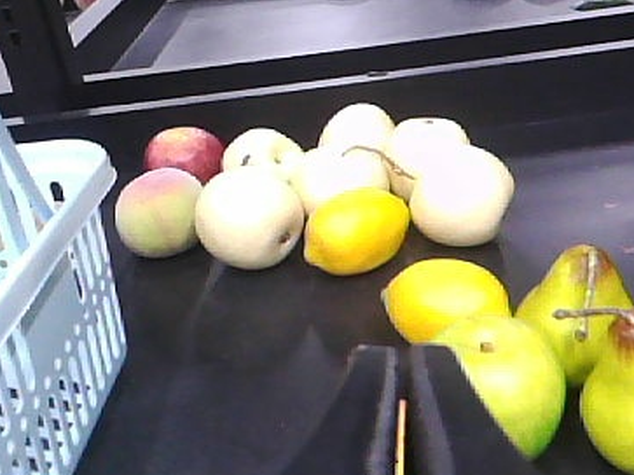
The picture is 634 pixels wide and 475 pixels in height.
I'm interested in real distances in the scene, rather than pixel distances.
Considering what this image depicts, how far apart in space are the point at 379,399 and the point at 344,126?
2.294 ft

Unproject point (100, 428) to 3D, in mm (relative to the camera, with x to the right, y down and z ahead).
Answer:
(-136, 120, 572)

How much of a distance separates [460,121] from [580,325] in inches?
18.18

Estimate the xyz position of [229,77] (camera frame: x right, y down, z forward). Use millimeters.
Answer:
(-100, -184, 1001)

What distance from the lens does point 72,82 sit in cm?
98.8

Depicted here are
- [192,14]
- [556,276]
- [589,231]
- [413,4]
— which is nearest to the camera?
[556,276]

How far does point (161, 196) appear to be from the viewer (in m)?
0.739

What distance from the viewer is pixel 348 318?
63.2cm

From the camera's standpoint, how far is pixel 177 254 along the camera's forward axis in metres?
0.758

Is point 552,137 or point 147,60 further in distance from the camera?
point 147,60

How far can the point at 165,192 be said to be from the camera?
29.18 inches

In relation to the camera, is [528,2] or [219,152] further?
[528,2]

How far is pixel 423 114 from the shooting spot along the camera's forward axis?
0.904m

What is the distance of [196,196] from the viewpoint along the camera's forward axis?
0.758 metres

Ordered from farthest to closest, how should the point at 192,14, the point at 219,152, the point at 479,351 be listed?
1. the point at 192,14
2. the point at 219,152
3. the point at 479,351

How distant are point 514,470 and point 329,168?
2.109 feet

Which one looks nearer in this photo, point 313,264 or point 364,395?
point 364,395

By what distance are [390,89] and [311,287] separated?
0.295 m

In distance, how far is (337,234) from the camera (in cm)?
65.5

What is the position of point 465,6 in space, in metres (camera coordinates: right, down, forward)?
(0.235, -0.370, 1.354)

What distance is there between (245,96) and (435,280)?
42.0cm

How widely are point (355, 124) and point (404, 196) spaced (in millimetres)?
94

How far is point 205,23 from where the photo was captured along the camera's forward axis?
4.844ft
